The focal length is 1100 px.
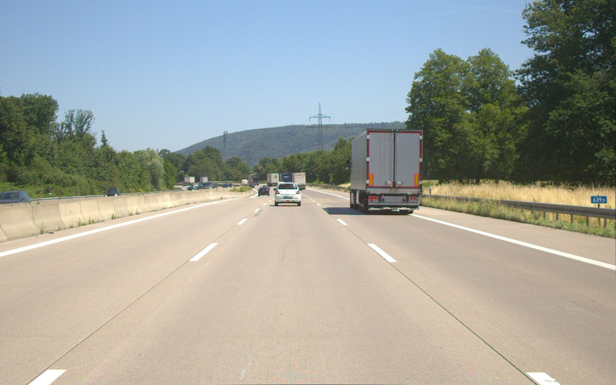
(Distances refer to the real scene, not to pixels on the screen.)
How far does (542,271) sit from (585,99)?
44.2m

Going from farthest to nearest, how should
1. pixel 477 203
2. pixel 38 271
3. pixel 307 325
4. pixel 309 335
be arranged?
pixel 477 203
pixel 38 271
pixel 307 325
pixel 309 335

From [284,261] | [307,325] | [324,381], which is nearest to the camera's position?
[324,381]

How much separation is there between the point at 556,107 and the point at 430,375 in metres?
57.1

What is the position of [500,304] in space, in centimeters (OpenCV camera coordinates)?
(243, 143, 1370)

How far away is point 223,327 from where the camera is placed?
11.5m

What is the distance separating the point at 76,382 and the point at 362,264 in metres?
12.0

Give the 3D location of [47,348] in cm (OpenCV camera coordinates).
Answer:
(-234, 144, 996)

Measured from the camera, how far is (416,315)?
12.4 m

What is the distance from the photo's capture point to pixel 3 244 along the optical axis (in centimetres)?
2561

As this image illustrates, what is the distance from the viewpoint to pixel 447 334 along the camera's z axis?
1090cm

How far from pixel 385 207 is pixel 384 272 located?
31.5 meters

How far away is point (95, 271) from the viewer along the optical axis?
18161 millimetres

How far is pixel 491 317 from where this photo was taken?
40.4 ft

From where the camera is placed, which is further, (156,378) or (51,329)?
(51,329)

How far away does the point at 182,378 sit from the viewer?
328 inches

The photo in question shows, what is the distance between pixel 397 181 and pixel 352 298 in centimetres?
3573

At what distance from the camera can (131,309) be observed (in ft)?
42.0

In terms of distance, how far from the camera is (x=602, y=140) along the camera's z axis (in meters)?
60.1

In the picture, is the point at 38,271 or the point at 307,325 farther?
the point at 38,271

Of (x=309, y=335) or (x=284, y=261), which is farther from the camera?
(x=284, y=261)

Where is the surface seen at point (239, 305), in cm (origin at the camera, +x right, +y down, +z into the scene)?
(-81, 142, 1345)

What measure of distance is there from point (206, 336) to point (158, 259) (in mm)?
10601
